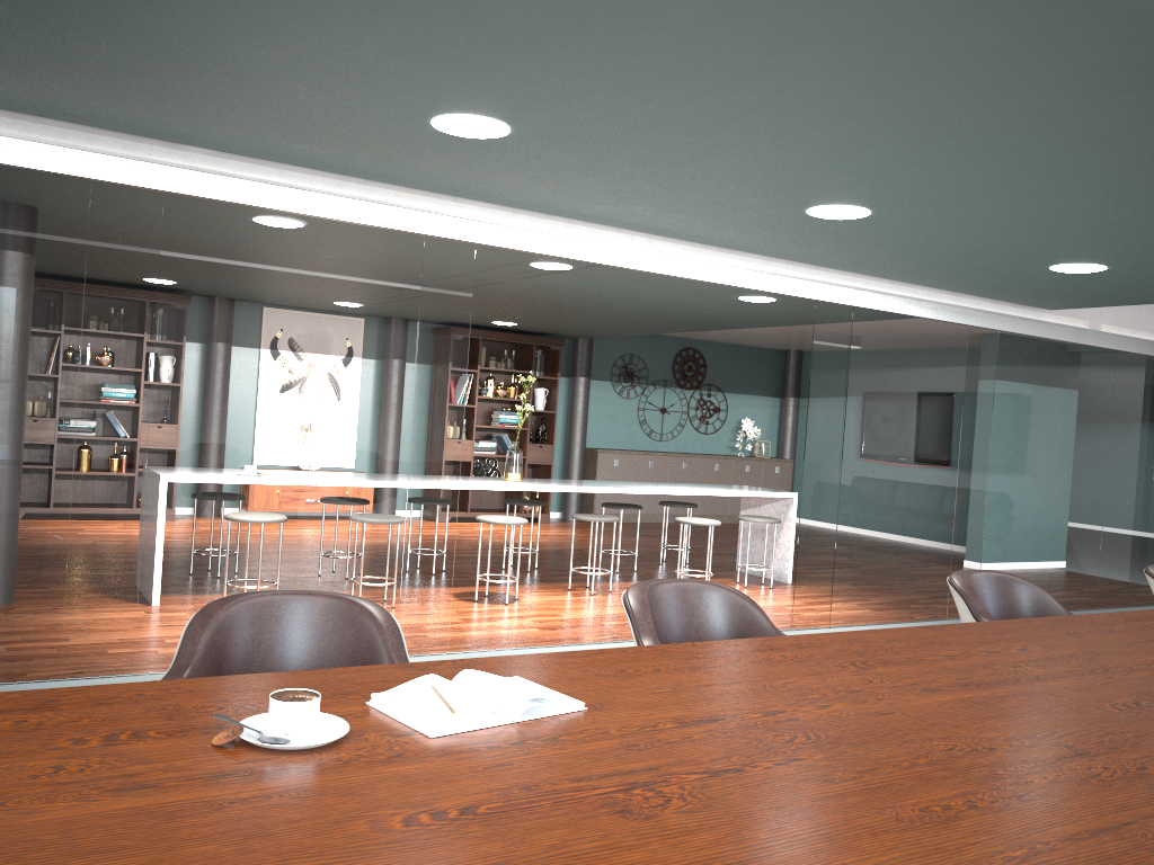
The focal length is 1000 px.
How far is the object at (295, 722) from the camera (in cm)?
132.3
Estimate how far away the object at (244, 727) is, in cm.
130.2
